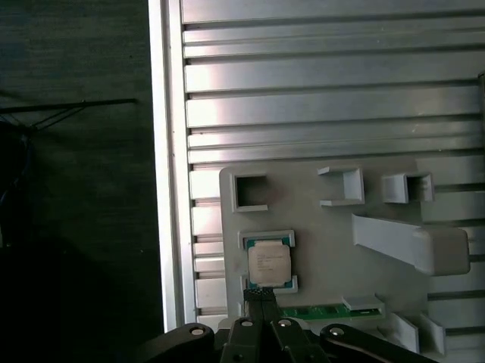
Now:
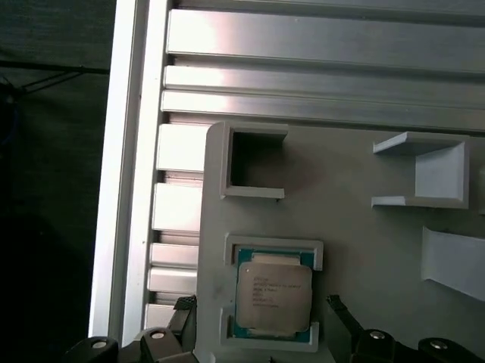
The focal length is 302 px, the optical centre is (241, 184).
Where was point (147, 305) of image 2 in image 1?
[195, 281]
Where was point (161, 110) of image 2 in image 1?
[188, 163]
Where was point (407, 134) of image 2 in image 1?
[329, 167]
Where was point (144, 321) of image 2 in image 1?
[195, 291]
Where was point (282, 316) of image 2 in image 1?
[275, 274]
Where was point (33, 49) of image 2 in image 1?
[35, 88]
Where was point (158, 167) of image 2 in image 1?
[191, 198]
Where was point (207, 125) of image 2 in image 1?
[218, 169]
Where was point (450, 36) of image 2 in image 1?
[356, 98]
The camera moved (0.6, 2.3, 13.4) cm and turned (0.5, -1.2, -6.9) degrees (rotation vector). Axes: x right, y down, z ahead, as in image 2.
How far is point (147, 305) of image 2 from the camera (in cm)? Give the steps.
Same point in image 1: (195, 281)
Lens distortion: small
With the camera's turn undone = (195, 281) rotated by (-0.5, 1.2, 6.9) degrees = (190, 278)
Shift in x = 190 - 147 = 43 px
Pixels from centre = 190 - 241 = -51 px
Depth = (focal length * move right - pixels from centre * move ahead) / shift = (302 * 0.6 - (-51) * 13.4) / 43 = (181.2 - (-683.4)) / 43 = 864.6 / 43 = 20.1 cm
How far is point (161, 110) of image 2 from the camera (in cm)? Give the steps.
Same point in image 1: (188, 163)
Lens distortion: small
With the camera's turn undone = (188, 163) rotated by (-0.5, 1.2, 6.9) degrees = (197, 160)
Shift in y = 160 - 110 = 50 px
Pixels from centre = 160 - 184 = -24 px
Depth = (focal length * move down - pixels from centre * move ahead) / shift = (302 * 2.3 - (-24) * 13.4) / 50 = (694.6 - (-321.6)) / 50 = 1016.2 / 50 = 20.3 cm
